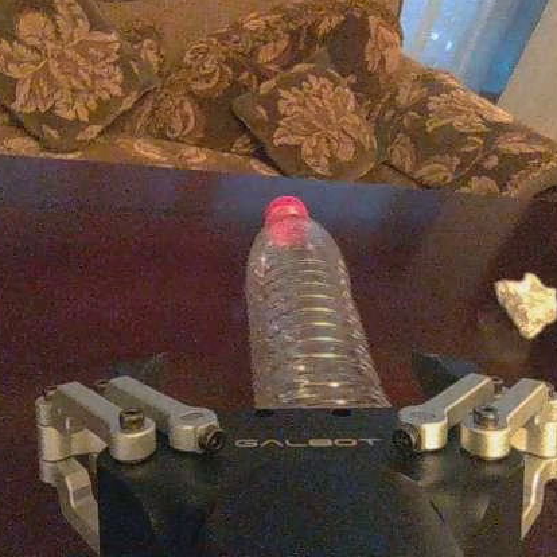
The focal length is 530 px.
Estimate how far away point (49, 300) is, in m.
0.309
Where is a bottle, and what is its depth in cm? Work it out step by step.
Pixel: (302, 322)
Edge pixels: (248, 329), (351, 296)
Apparent span = √((351 − 248)² + (329 − 296)²) = 108 px
Real span ≈ 5.7 cm
Depth = focal length × real span ÷ apparent span = 530 × 5.7 ÷ 108 = 28.0 cm
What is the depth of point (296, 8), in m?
1.497
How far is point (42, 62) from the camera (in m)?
1.183
